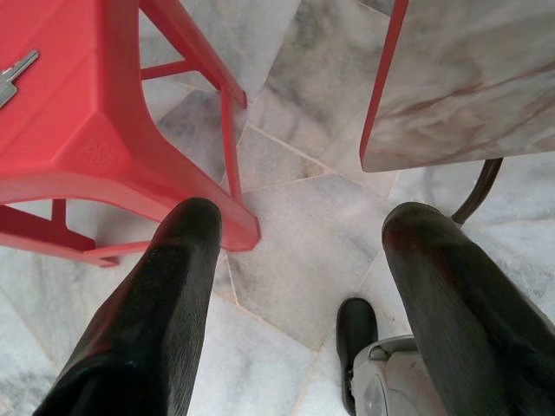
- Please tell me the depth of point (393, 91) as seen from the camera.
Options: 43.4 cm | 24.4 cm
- 24.4 cm
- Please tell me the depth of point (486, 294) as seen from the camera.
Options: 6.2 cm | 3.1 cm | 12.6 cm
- 6.2 cm
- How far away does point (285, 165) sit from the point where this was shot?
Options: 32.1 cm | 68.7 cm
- 68.7 cm
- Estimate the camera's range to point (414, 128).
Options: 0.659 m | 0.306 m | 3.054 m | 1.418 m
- 0.306 m
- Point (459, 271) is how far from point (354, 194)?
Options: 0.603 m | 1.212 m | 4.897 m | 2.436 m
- 0.603 m
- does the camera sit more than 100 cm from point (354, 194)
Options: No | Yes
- No
